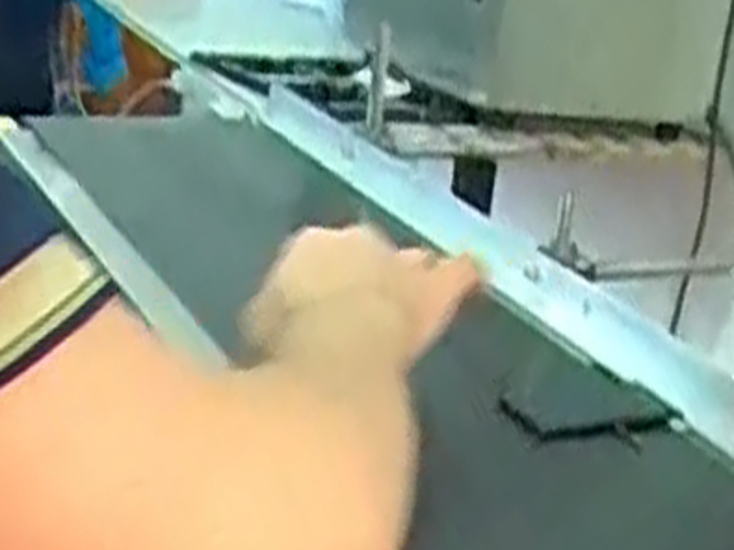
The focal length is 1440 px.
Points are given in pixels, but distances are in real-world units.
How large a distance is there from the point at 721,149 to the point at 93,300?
1477 mm

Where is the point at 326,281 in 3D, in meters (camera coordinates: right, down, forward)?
(-0.020, 0.003, 0.706)

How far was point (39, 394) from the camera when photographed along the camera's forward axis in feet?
1.12

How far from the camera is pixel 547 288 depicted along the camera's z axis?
3.241 ft

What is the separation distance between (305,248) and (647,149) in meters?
1.06

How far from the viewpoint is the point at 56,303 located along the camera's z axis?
34.9 cm

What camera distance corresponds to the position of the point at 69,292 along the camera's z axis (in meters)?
0.35

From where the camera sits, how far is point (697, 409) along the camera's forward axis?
949 millimetres

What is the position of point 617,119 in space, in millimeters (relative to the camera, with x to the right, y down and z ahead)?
(323, -200, 1844)

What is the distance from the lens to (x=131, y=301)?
0.39m

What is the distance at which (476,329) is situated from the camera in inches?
28.67

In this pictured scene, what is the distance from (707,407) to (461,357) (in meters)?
0.28

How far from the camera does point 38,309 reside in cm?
34.4

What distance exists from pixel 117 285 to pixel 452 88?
162.5 centimetres

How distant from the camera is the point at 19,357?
0.34m

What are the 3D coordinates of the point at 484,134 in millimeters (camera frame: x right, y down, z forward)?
(140, -167, 1721)
